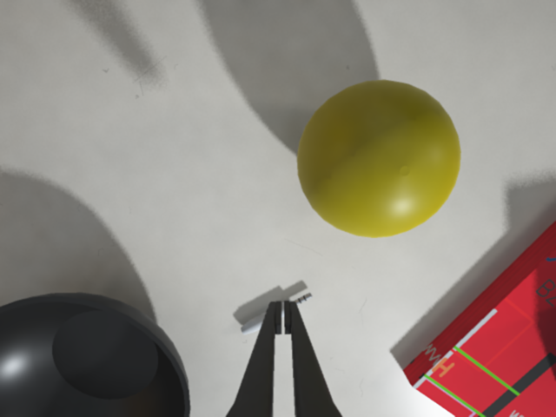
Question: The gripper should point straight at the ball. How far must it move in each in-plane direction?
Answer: 33 millimeters right; 60 millimeters up

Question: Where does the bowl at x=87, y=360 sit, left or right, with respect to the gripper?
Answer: Left

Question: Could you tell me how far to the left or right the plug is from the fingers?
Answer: 15 millimeters left

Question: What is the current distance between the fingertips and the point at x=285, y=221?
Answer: Roughly 64 millimeters

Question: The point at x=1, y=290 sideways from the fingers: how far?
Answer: 173 millimeters left

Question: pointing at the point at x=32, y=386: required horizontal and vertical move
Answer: 155 millimeters left; 85 millimeters down

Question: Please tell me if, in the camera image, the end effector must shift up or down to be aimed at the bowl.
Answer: Down

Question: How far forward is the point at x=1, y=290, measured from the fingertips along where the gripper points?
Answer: Roughly 56 millimeters

